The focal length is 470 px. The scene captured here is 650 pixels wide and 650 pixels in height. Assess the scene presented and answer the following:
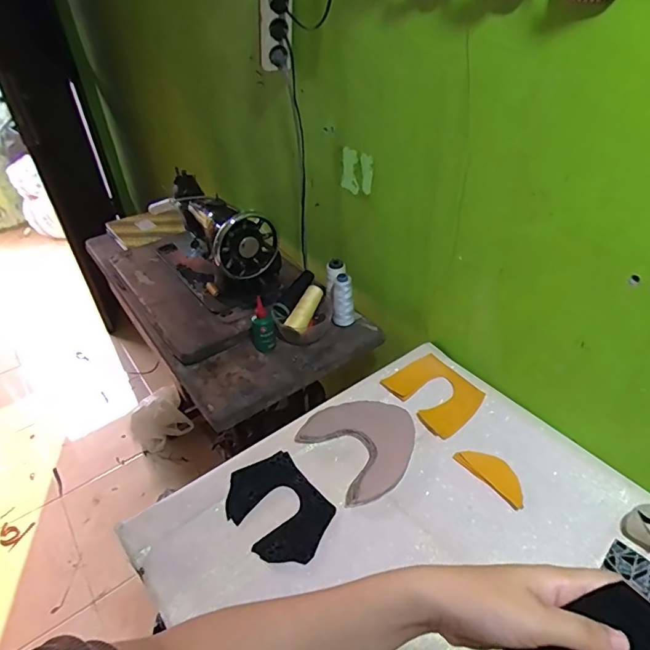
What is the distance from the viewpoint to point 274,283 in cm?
103.6

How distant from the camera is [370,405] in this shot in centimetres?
78.7

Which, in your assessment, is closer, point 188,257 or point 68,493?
point 188,257

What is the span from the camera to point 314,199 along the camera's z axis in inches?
41.14

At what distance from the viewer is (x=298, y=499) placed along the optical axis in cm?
67.8

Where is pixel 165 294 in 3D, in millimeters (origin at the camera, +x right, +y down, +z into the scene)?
(-374, -72, 1101)

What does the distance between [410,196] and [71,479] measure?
150.5 centimetres

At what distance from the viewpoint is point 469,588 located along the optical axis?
0.29 m

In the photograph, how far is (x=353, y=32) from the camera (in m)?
0.74

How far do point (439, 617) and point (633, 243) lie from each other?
46.6cm

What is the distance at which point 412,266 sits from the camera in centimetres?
87.3

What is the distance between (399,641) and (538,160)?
1.803ft

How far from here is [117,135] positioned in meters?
1.98

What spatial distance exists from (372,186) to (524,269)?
341 millimetres

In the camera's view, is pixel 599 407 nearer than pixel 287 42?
Yes

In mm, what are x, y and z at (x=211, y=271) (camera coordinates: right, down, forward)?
(-268, -127, 1106)

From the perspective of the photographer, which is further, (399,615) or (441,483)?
(441,483)

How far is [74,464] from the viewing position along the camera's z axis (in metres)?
1.64

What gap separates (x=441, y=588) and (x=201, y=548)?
0.43 metres

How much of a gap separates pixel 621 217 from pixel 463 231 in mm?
238

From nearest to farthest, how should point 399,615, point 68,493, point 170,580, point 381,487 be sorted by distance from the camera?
point 399,615
point 170,580
point 381,487
point 68,493

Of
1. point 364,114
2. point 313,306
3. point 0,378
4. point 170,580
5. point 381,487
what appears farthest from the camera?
point 0,378

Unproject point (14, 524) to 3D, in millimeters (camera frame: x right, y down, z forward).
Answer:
(-1021, 654, 1539)
